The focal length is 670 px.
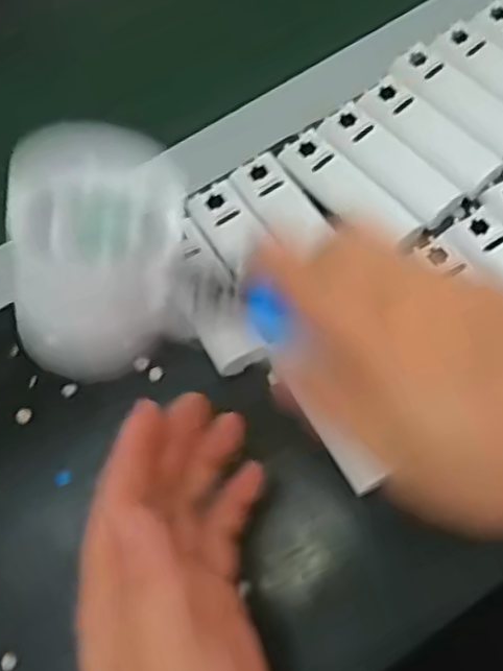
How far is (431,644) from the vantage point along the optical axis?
0.526 metres

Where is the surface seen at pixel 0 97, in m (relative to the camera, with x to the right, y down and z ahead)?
(-0.265, -0.255, 0.759)

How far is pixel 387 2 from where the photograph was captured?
0.708 m

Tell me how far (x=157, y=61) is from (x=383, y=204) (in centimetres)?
46.7

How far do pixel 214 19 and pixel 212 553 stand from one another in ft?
2.094

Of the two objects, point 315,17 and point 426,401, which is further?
point 315,17

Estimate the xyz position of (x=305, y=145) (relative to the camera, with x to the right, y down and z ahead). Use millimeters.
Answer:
(38, -123, 437)

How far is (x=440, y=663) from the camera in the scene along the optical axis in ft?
1.714

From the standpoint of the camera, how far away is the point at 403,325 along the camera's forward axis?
0.208 metres

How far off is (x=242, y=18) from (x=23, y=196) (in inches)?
24.14

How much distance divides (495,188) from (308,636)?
12.12 inches

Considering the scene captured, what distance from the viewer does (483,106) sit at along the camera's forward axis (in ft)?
1.407

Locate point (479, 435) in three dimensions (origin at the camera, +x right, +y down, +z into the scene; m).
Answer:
(0.073, 0.032, 0.207)

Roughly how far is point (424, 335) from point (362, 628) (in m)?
0.289

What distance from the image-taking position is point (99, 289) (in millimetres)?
242

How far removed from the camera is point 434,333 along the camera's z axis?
20.2 cm

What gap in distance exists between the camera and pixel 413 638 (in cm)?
41.8

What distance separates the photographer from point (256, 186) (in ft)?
1.418
